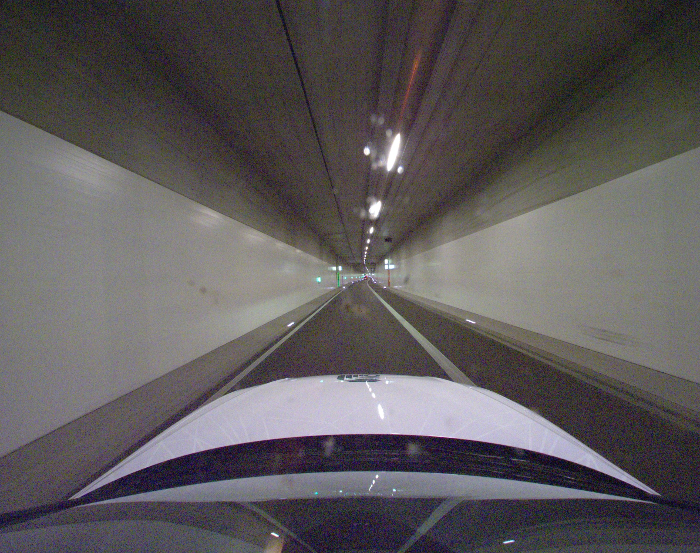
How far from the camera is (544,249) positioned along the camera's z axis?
6108mm

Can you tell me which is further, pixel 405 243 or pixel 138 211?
pixel 405 243

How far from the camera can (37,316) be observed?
8.42ft

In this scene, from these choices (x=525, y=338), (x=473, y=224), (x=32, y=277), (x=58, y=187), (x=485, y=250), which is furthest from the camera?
(x=473, y=224)

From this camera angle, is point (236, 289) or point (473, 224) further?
point (473, 224)

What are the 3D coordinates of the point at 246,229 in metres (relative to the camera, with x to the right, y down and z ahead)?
(-3.09, -1.27, 7.45)

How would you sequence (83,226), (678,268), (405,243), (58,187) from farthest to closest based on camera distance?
1. (405,243)
2. (678,268)
3. (83,226)
4. (58,187)

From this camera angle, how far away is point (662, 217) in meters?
3.74

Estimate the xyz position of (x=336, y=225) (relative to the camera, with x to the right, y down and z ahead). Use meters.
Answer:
(-1.19, -3.19, 16.97)

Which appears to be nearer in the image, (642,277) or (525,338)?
(642,277)

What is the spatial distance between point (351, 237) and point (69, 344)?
19974mm

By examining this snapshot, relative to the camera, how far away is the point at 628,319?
4.26m

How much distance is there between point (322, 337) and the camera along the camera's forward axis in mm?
6944

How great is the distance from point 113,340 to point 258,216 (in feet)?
18.9

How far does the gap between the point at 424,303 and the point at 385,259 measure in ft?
92.4

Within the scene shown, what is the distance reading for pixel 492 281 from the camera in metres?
8.55

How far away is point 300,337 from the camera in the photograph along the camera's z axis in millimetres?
6913

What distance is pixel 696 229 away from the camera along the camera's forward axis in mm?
3377

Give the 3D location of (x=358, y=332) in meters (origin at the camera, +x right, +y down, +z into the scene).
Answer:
(0.10, 1.62, 7.50)

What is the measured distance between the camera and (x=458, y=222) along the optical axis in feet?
36.8

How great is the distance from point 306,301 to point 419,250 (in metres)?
8.50

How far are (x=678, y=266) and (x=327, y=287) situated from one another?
23.7 meters

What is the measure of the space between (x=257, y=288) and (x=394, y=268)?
24.3 meters
